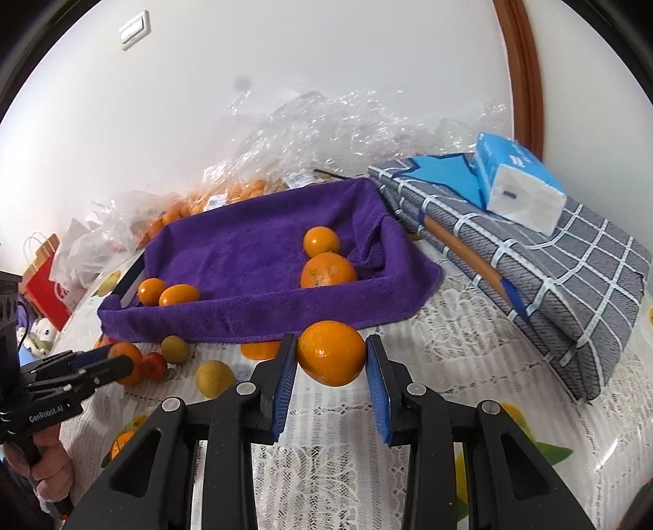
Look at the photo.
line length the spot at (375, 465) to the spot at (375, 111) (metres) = 0.487
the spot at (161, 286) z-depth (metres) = 0.230
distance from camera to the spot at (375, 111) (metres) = 0.378
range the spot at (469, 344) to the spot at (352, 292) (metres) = 0.088
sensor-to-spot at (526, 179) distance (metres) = 0.172
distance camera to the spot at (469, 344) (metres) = 0.148
